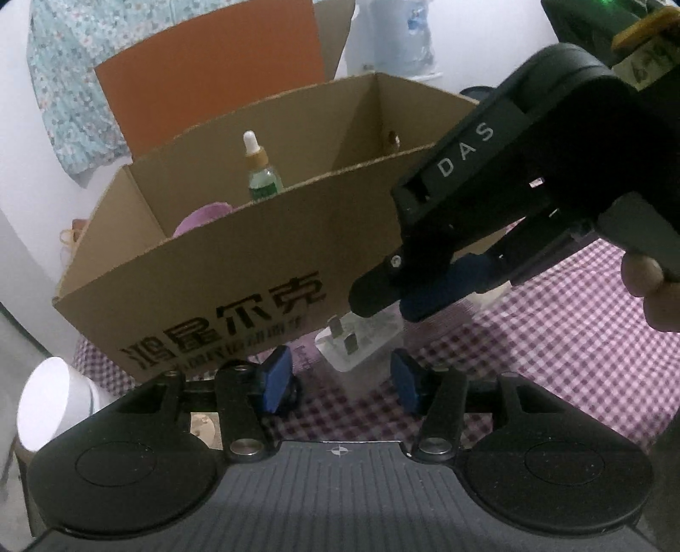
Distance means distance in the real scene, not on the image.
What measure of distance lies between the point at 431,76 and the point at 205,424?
1.466 meters

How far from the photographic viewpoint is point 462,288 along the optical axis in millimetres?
146

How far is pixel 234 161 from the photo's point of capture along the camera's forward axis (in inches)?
12.45

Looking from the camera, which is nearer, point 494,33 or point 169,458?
point 169,458

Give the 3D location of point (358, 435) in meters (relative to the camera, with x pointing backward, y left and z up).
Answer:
(-0.164, -0.010, -0.088)

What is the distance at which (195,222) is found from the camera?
317 mm

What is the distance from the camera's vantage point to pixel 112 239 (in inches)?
8.31

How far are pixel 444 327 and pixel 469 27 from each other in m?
1.882

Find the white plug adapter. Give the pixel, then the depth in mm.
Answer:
(359,340), 155 mm

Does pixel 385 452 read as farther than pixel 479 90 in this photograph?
No

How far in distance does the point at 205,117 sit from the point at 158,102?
0.098 metres

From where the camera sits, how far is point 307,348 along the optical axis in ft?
0.688

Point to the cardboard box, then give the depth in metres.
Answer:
[221, 272], 0.157 metres

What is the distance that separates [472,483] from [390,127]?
355 mm

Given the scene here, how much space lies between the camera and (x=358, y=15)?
1045 millimetres

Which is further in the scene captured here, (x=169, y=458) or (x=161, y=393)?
(x=161, y=393)

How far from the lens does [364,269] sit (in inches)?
7.65

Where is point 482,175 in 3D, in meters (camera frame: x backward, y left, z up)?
(-0.069, -0.034, 0.025)

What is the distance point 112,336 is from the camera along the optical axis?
6.03 inches
